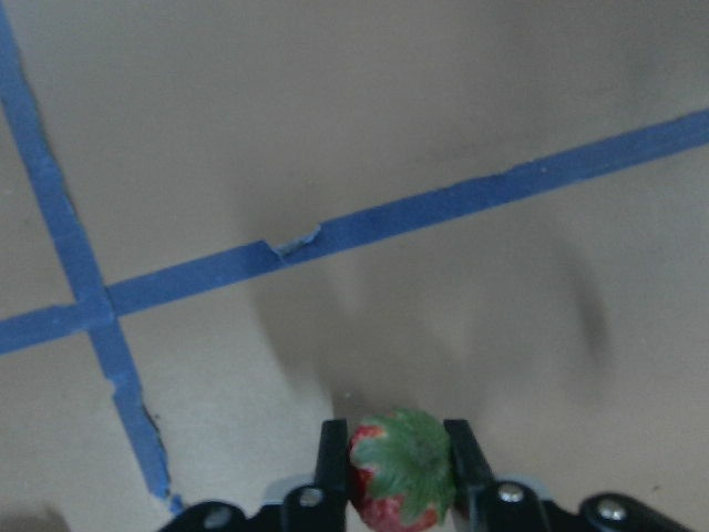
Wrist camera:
| the spot at x=384, y=286 distance from lens | 155 millimeters. |
| the spot at x=624, y=48 depth | 148 millimeters. |
| the spot at x=638, y=334 depth | 160 millimeters. |
| the spot at x=603, y=487 depth (from camera) | 167 millimeters. |
